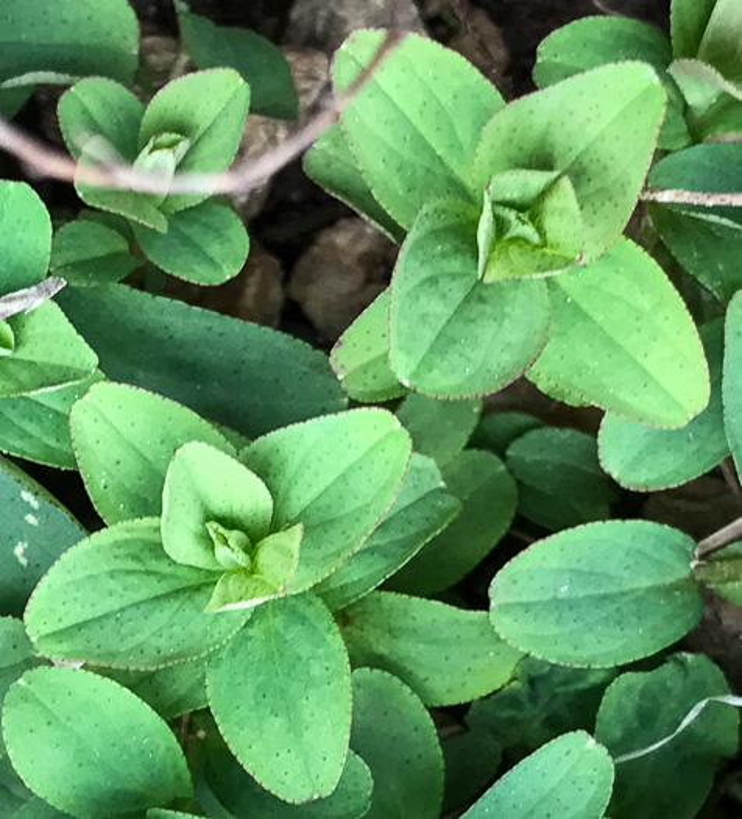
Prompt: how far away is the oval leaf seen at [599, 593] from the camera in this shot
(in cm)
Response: I'd say 14.1 cm.

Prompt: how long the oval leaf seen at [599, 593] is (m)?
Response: About 0.019 m.

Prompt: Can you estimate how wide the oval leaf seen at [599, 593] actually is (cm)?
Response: About 1.4 cm across.

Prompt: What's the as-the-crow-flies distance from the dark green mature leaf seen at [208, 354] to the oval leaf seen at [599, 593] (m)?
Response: I'd say 0.045 m.

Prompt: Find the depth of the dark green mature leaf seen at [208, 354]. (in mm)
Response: That's 148 mm.

